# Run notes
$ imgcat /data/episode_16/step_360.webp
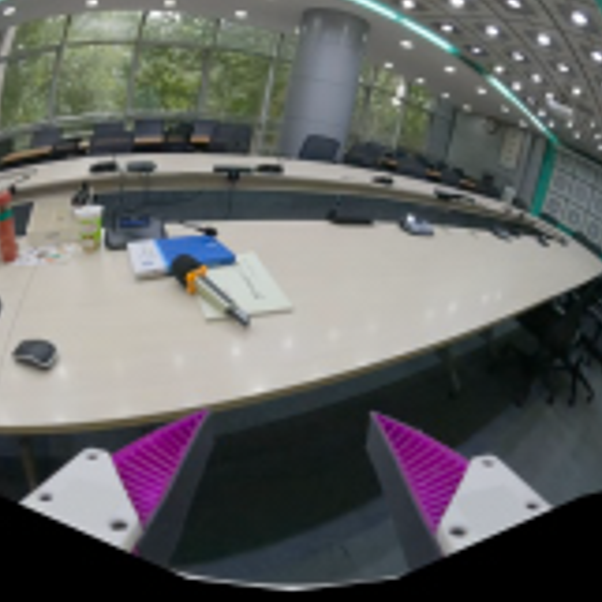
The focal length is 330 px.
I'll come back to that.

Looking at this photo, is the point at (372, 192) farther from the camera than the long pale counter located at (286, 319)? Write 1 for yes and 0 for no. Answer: 1
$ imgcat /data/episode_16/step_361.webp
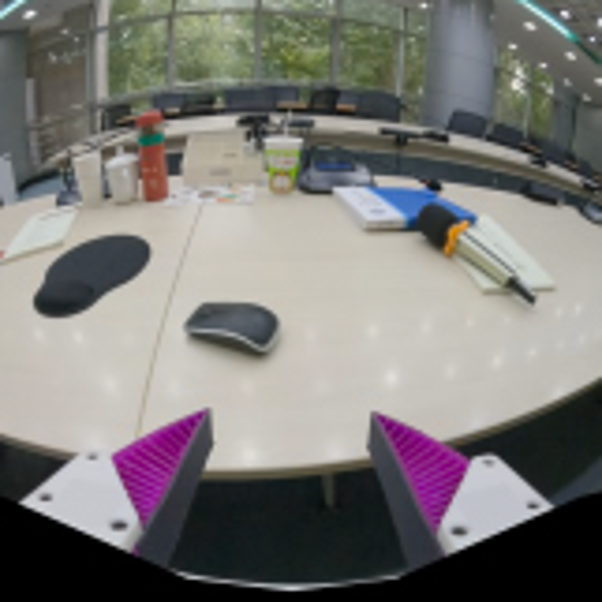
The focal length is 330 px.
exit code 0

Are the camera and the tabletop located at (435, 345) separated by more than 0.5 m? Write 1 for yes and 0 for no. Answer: 0
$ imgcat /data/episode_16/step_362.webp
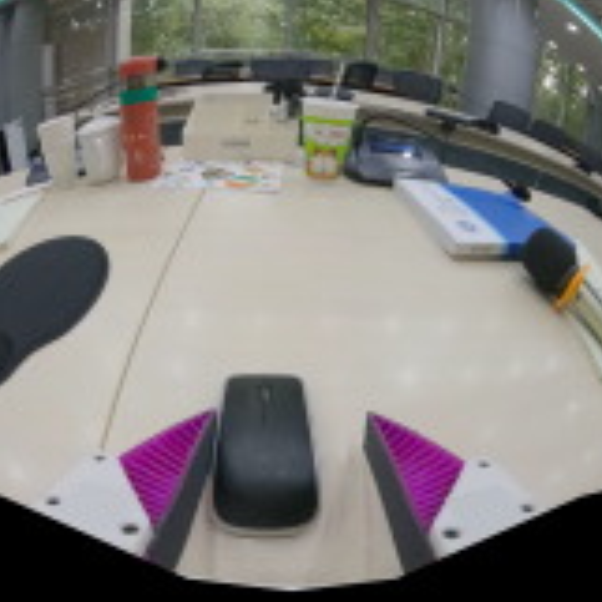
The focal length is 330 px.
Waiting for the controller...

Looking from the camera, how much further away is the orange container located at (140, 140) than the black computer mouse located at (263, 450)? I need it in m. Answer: Roughly 0.28 m
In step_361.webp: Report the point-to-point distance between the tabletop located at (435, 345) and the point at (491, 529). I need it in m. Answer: Roughly 0.34 m
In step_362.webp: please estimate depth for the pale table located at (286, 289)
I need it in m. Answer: Roughly 0.31 m
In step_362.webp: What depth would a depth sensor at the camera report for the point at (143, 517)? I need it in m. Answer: Roughly 0.07 m
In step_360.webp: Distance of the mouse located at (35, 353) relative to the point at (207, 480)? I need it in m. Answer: Roughly 0.86 m
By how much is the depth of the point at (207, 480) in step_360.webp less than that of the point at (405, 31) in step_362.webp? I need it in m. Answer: 2.64 m
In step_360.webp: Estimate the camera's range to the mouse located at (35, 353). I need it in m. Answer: Roughly 0.46 m
